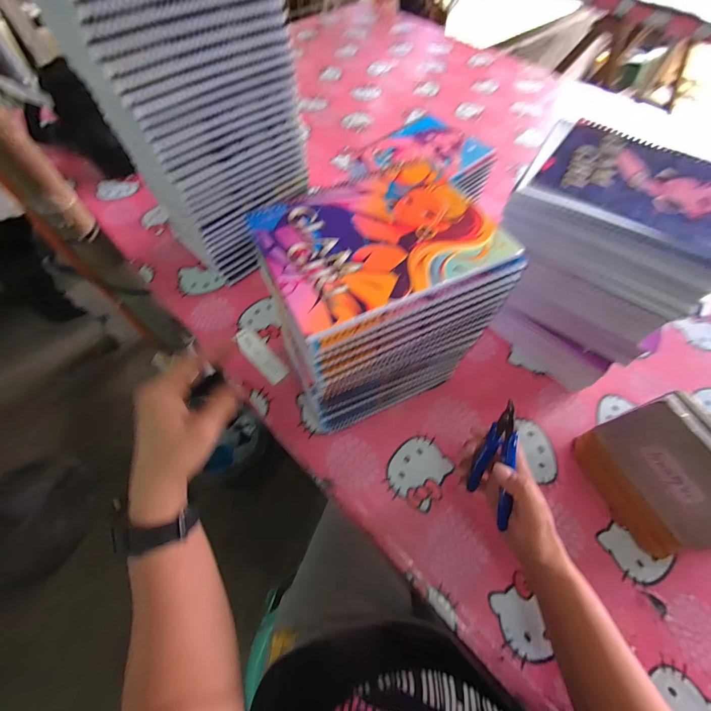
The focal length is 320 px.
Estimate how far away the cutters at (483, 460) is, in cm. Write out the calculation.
Opposite edges: (511, 400), (500, 531)
Actual span ≈ 13.1 cm
Span in pixels = √((511 - 500)² + (531 - 400)²) = 131 px
Depth = focal length × actual span / span in pixels = 320 × 13.1 / 131 = 32.0 cm
